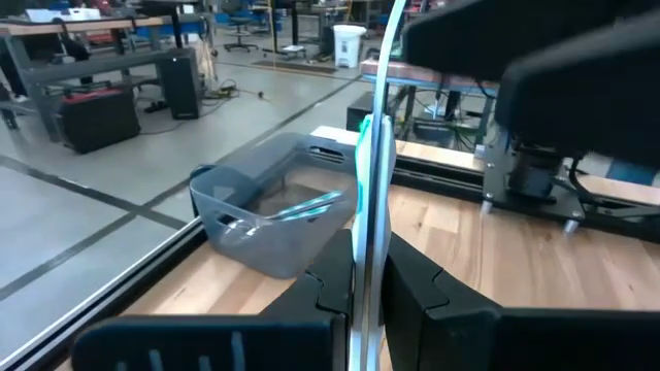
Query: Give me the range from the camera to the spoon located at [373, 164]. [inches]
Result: approximately 3.2 inches
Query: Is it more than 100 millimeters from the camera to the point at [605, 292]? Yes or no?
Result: yes
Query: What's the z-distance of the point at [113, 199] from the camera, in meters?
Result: approximately 1.994 meters
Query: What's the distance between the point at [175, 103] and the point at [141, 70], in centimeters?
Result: approximately 93.3 centimeters
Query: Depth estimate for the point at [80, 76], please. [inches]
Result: approximately 107.5 inches
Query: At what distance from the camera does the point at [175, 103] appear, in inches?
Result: approximately 127.4 inches
